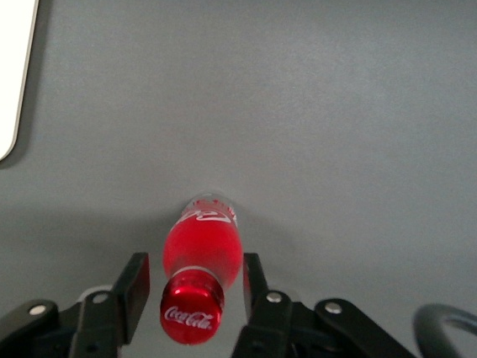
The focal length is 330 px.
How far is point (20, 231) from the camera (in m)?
0.323
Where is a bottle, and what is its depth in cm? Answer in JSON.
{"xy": [203, 253], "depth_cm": 17.0}
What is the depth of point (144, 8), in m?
0.314
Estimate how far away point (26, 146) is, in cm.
32.0
